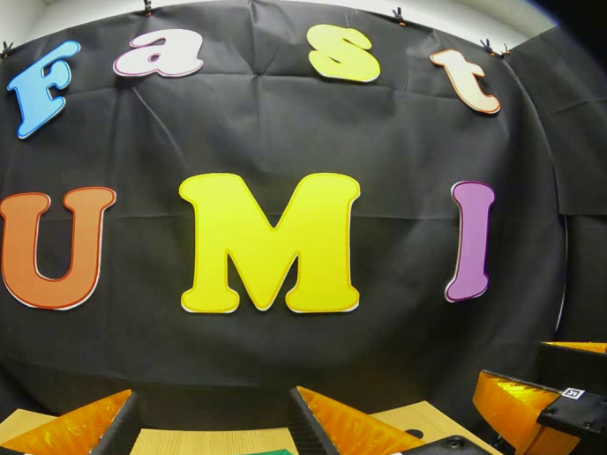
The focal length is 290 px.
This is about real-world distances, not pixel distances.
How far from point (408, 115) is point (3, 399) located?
3.905 ft

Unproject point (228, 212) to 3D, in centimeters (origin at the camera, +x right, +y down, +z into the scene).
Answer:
(-11.7, -2.9, 43.7)

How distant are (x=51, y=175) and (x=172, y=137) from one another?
243 mm

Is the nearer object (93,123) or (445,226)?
(93,123)

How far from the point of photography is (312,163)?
48.9 centimetres

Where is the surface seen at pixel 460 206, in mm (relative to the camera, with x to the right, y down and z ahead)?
(356, -64, 564)

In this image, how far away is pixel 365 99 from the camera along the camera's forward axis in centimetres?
54.6

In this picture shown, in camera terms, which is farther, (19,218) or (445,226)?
(445,226)

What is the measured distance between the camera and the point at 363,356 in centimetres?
49.8

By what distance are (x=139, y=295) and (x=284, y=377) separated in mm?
307

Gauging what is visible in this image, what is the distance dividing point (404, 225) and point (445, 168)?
0.675 feet

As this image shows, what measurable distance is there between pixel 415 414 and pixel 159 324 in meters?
0.608

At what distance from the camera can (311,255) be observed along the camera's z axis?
0.471 meters

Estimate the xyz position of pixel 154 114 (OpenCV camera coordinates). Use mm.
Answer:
(-244, -243, 419)

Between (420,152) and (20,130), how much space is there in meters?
0.845

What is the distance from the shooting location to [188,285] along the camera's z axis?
1.341 ft

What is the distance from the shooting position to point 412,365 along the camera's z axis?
0.520 m

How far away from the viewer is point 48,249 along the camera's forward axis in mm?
337

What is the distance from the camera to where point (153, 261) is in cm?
39.5

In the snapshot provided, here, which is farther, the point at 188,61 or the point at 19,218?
the point at 188,61

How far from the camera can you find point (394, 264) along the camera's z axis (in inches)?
20.63
